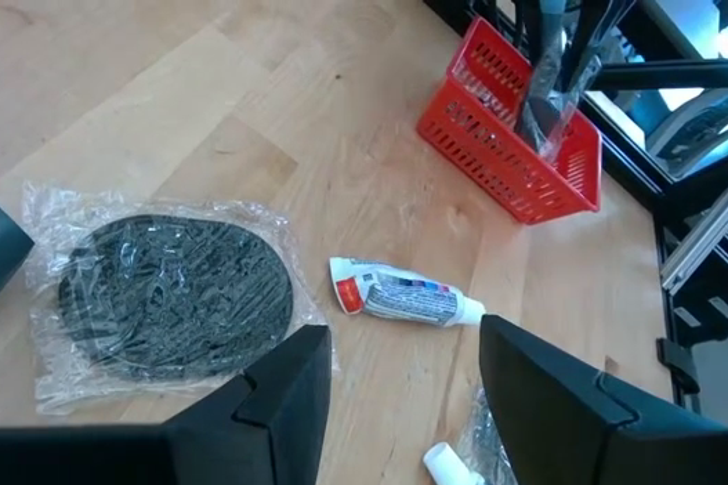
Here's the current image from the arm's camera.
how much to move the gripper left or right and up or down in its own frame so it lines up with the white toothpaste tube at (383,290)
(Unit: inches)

Right: 0.1 in, down: 1.8 in

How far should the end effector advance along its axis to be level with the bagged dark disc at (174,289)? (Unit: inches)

Roughly 3.1 in

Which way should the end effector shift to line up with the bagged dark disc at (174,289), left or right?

Left

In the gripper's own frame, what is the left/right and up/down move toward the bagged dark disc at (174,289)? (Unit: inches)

Left: 3.6 in, down: 1.0 in

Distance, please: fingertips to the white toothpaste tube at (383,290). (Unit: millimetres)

Roughly 133 mm

